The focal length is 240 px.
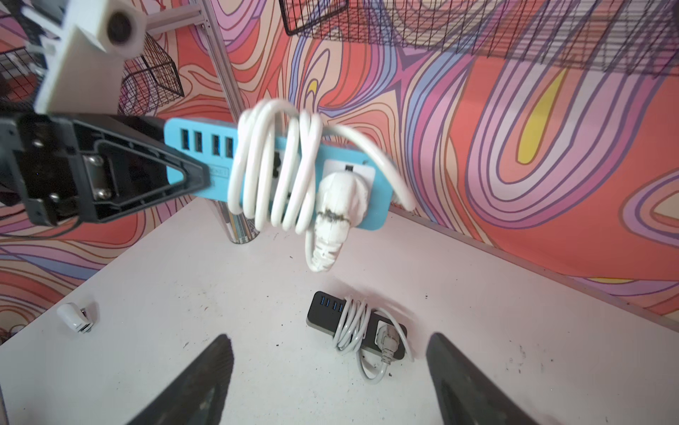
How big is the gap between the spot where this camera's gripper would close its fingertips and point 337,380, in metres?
0.34

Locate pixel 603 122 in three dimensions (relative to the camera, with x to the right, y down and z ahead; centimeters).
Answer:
(37.5, -11.4, 32.3)

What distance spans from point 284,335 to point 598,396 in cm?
47.0

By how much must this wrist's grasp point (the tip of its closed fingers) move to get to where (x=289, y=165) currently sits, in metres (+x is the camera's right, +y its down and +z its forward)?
(-0.024, -0.077, 0.048)

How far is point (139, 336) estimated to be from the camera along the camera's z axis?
17.73 inches

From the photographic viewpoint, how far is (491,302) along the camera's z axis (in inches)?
16.91

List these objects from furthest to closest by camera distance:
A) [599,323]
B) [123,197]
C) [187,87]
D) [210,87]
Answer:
[210,87], [187,87], [599,323], [123,197]

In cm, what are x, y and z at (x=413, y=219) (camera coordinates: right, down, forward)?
(21.1, 1.6, 58.7)

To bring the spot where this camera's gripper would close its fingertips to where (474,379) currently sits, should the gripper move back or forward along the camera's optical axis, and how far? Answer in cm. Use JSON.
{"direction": "back", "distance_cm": 2.6}

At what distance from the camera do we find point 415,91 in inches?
17.56

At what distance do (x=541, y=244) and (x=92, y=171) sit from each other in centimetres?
65.7

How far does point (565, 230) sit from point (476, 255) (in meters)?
0.15

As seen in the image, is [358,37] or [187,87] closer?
[358,37]

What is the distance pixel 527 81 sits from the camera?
0.35 metres

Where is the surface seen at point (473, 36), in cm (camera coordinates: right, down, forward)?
(21.7, -24.3, 35.2)

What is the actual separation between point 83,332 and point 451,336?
692mm

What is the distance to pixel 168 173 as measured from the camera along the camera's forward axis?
6.64 inches

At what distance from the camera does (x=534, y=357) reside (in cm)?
37.0

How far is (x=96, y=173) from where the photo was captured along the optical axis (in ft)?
0.53

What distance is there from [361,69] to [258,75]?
31.9 centimetres

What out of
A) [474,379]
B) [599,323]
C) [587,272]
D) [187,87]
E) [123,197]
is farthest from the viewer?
[187,87]

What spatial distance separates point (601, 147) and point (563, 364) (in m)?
0.30

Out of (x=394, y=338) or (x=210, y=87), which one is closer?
(x=394, y=338)

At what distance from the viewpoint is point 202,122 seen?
0.533ft

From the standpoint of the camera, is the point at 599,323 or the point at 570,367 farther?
the point at 599,323

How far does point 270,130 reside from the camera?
0.14 metres

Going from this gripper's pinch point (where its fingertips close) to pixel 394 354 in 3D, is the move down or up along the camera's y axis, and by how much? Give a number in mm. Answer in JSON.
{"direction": "down", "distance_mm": 149}
